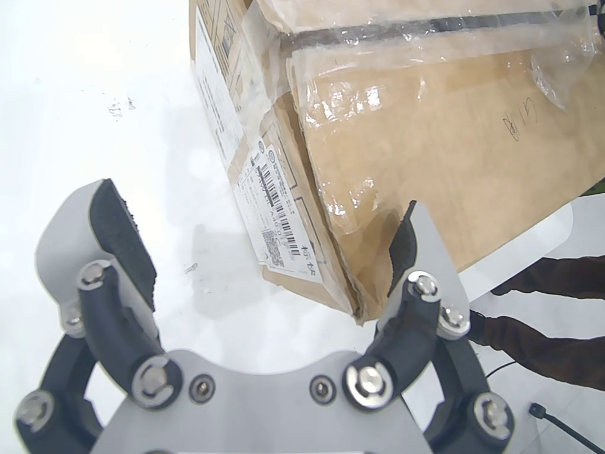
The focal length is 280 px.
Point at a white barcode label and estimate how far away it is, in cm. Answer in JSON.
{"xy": [273, 222], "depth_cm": 18.5}
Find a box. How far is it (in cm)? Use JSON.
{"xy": [384, 50], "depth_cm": 13.3}
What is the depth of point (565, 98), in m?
0.178
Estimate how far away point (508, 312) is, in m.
1.134
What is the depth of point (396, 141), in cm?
13.3
